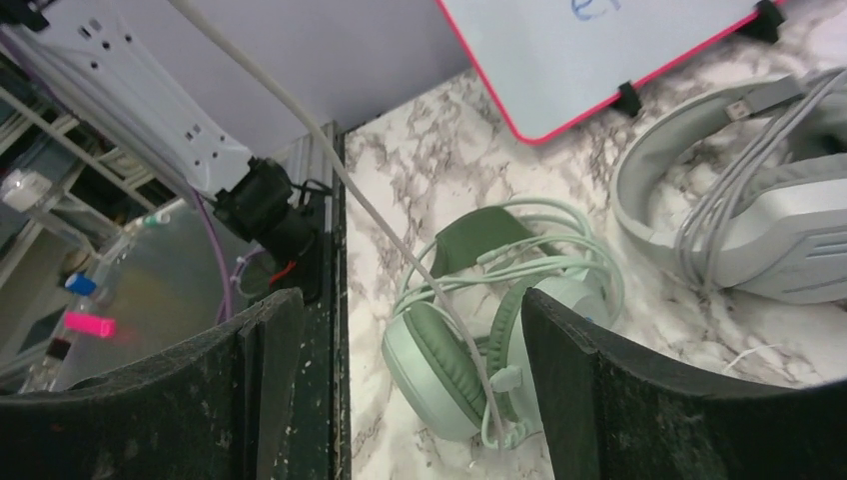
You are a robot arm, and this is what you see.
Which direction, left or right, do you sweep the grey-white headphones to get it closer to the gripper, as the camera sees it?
Left.
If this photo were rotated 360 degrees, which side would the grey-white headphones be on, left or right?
Right.
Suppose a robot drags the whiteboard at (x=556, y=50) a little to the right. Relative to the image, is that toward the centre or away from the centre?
Away from the centre.
